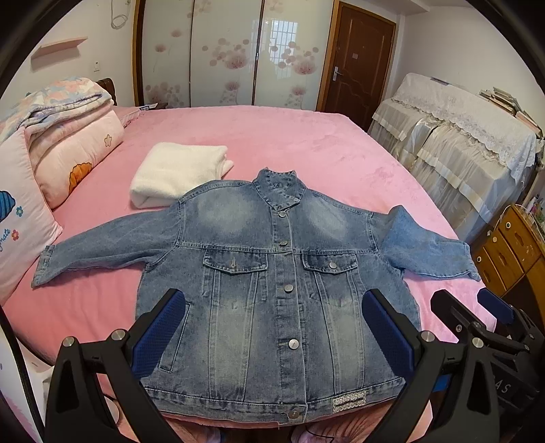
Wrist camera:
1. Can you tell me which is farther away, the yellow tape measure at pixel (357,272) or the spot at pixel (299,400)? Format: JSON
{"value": null}
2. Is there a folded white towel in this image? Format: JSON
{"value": true}
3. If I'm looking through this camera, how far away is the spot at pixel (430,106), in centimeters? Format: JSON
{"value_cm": 109.3}
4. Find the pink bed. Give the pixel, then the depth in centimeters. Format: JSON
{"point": [306, 143], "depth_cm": 90.2}
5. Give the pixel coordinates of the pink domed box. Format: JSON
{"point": null}
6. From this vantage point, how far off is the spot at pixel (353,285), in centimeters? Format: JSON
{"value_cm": 38.7}
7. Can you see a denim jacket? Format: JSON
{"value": true}
